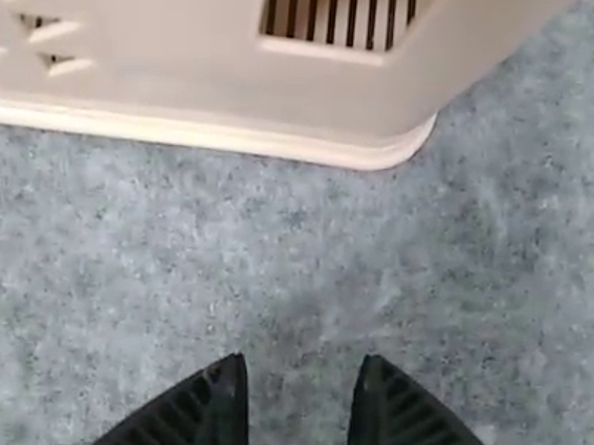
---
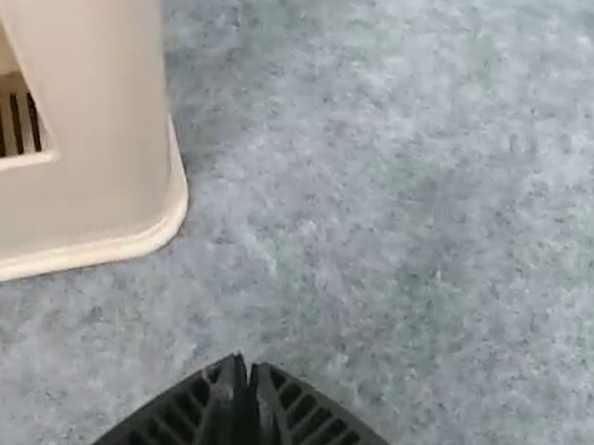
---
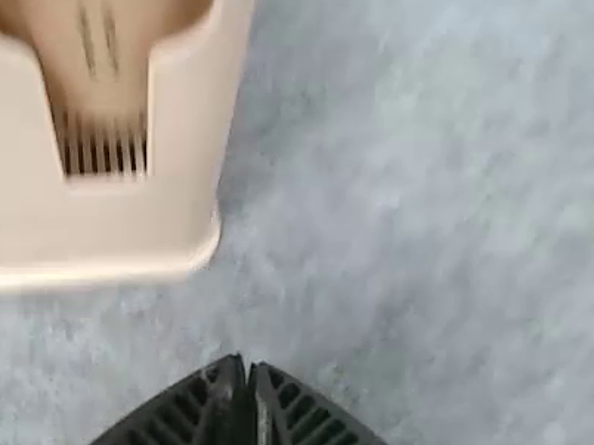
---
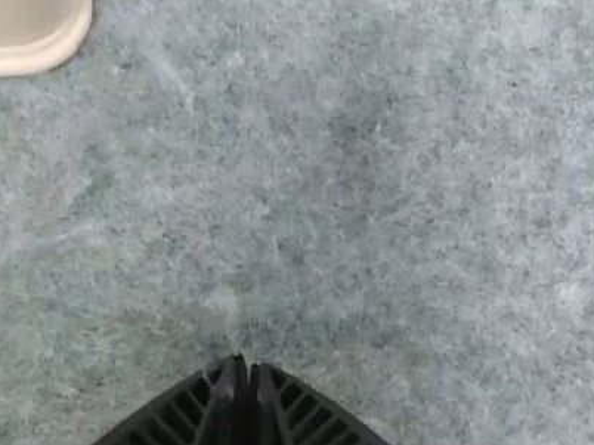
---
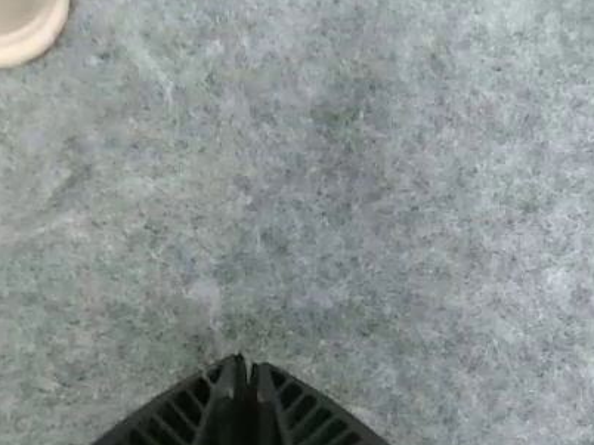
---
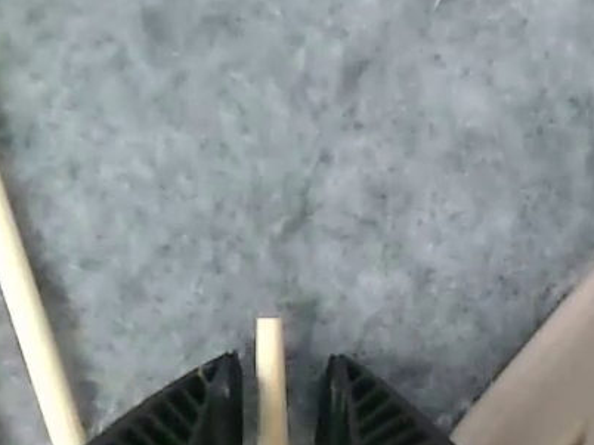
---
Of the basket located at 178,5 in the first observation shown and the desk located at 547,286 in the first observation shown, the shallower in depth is the basket.
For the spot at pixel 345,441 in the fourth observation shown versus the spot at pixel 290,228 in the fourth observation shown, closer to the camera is the spot at pixel 345,441 in the fourth observation shown.
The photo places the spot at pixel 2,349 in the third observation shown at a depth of 8 inches.
